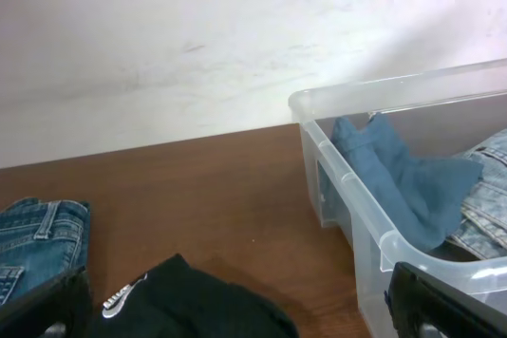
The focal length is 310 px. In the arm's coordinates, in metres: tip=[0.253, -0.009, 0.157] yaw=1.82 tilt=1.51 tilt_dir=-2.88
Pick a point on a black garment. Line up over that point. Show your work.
Black garment: at (195, 304)
Spot straight below the gripper: below the image
Error right in the image: about -0.054 m
Error up in the image: about 0.091 m
Image right, in the arm's axes = (cos(yaw), sin(yaw)) = (cos(1.82), sin(1.82)) = (-0.247, 0.969)
Image up, in the arm's axes = (-sin(yaw), cos(yaw)) = (-0.969, -0.247)
Move = error right * image right + error up * image up = -0.054 * (-0.247, 0.969) + 0.091 * (-0.969, -0.247) = (-0.075, -0.075) m
Target = tip + move = (0.253, -0.009) + (-0.075, -0.075) = (0.178, -0.084) m
Length of the move = sqrt((-0.075)^2 + (-0.075)^2) = 0.106 m
Lined up before moving (within 0.02 m)? 0.106 >= 0.02, so no
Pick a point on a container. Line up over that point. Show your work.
Container: at (343, 164)
Spot straight below the gripper: below the image
Error right in the image: about 0.065 m
Error up in the image: about 0.121 m
Image right, in the arm's axes = (cos(yaw), sin(yaw)) = (cos(1.82), sin(1.82)) = (-0.247, 0.969)
Image up, in the arm's axes = (-sin(yaw), cos(yaw)) = (-0.969, -0.247)
Move = error right * image right + error up * image up = 0.065 * (-0.247, 0.969) + 0.121 * (-0.969, -0.247) = (-0.133, 0.033) m
Target = tip + move = (0.253, -0.009) + (-0.133, 0.033) = (0.120, 0.024) m
Length of the move = sqrt((-0.133)^2 + 0.033^2) = 0.137 m
Lined up before moving (within 0.02 m)? 0.137 >= 0.02, so no
